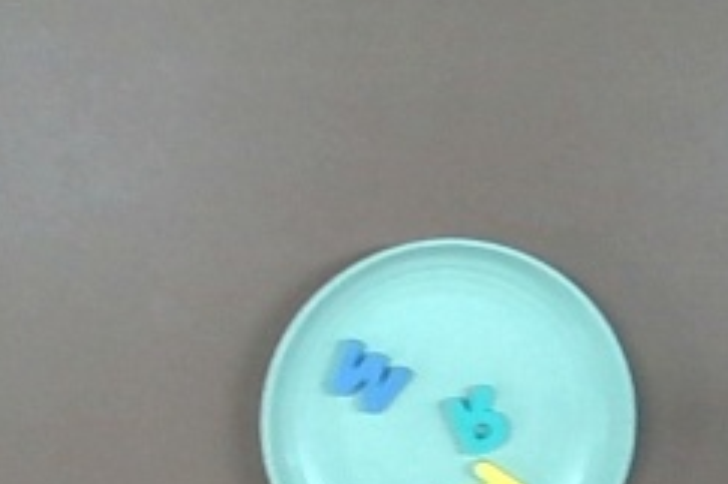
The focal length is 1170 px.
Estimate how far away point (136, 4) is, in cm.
62.0
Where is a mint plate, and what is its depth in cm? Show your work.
Pixel: (555, 344)
Endpoints: (260, 422), (636, 422)
Size in the image = 636 - 260 = 376 px
True size: about 20.1 cm
Depth = focal length * true size / size in the image = 1170 * 20.1 / 376 = 62.5 cm
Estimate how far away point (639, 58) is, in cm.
62.0
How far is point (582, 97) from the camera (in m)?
0.624
